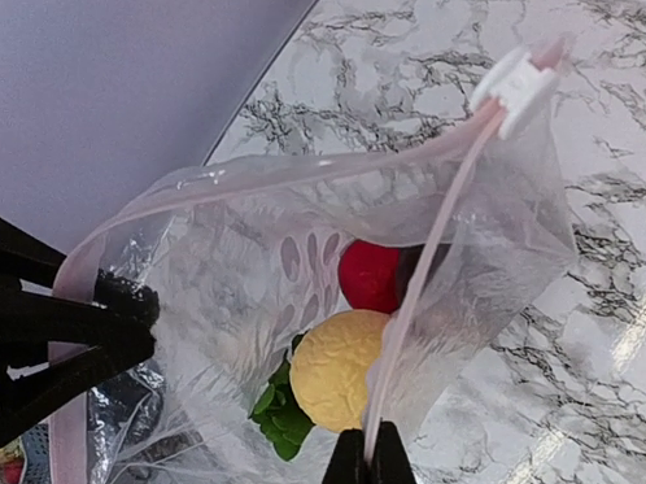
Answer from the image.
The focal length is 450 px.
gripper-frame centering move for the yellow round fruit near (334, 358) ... 1 centimeter left and 8 centimeters down
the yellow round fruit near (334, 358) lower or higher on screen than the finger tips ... higher
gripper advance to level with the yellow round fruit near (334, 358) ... 11 centimeters
